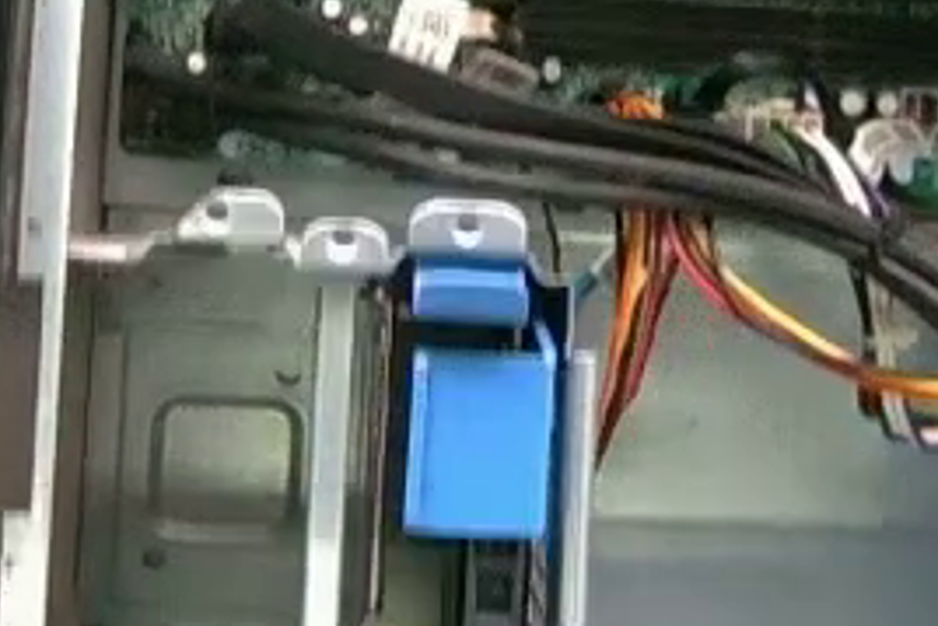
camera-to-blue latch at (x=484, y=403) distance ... 20.6 cm
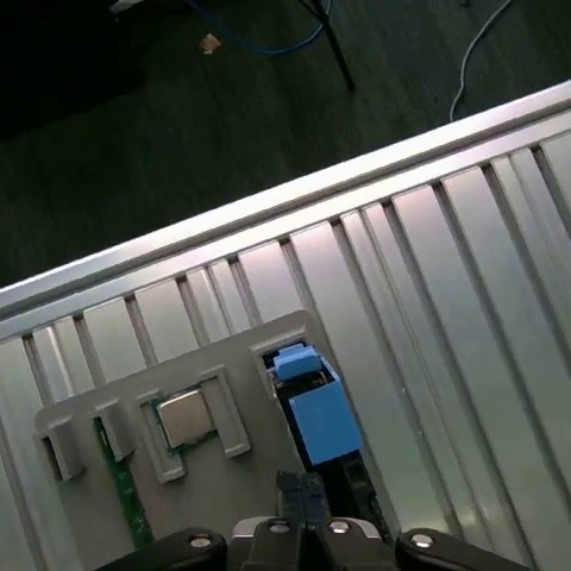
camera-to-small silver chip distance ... 31.3 cm
